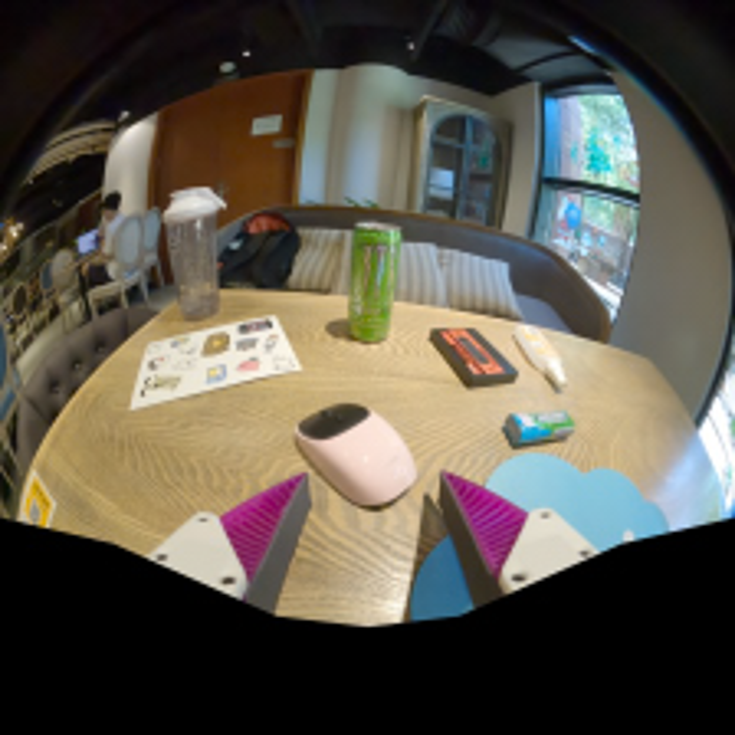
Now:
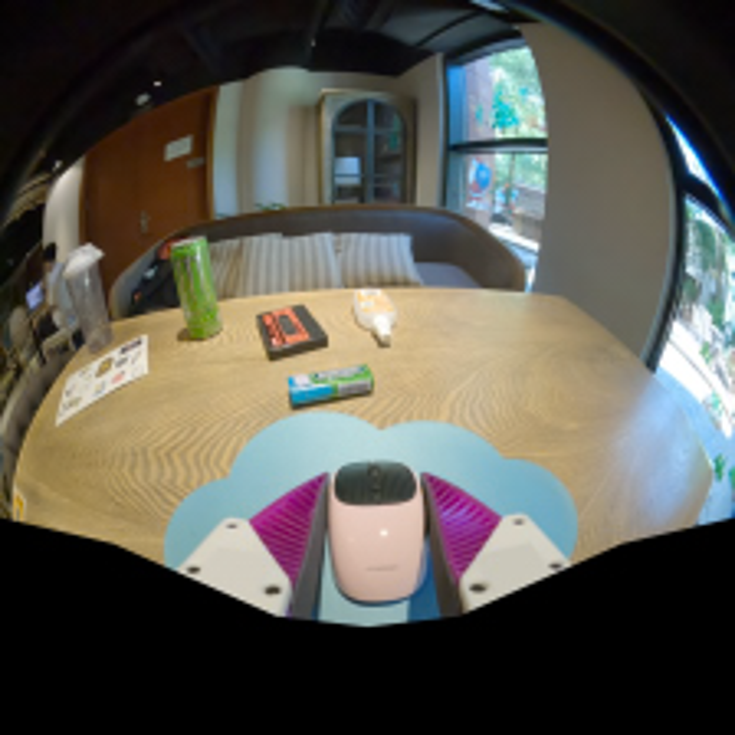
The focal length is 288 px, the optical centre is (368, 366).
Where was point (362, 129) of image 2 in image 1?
[459, 144]
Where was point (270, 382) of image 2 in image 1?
[478, 413]
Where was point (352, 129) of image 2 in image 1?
[449, 142]
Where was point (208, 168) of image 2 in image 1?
[297, 152]
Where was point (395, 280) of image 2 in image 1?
[498, 309]
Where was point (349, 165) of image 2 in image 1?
[444, 178]
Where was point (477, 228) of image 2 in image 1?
[572, 271]
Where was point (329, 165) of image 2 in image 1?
[425, 174]
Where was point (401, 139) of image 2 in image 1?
[493, 161]
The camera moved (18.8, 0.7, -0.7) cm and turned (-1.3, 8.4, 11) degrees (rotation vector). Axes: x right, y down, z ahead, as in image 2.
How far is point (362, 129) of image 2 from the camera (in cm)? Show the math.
In image 1: (459, 144)
Lens distortion: too large to triangulate
Depth ~ 180.9 cm
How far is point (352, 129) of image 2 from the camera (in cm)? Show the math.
In image 1: (449, 142)
Lens distortion: too large to triangulate
Depth ~ 179.0 cm
